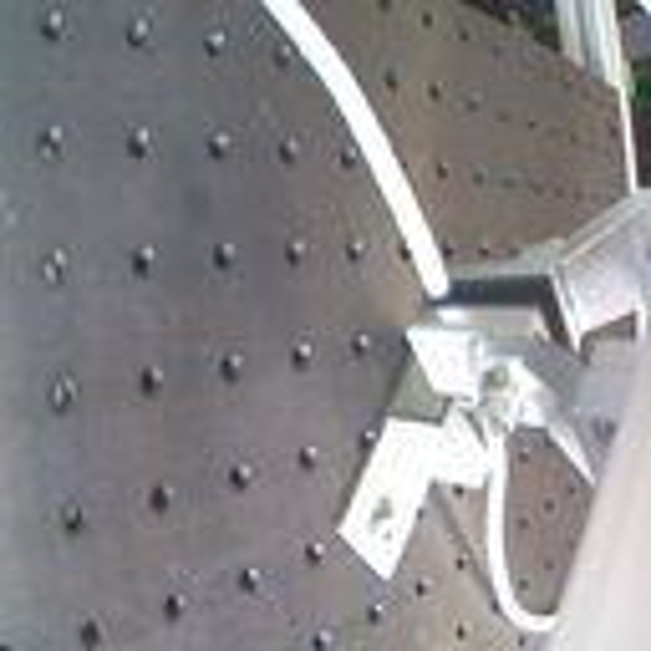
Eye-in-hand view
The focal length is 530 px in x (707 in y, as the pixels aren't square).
In the depth comparison of the surface at (x=99, y=409) and the metal bracket fixture near (x=419, y=490), the closer one is the surface at (x=99, y=409).
Along the camera's viewing axis, the surface at (x=383, y=353) is 18.9 cm out.
Judging by eye, the surface at (x=165, y=190) is 14.3 cm from the camera.
From the viewpoint of this photo, the surface at (x=500, y=99) is 23.8 cm away.
The image puts the surface at (x=307, y=511) at a depth of 16.8 cm.
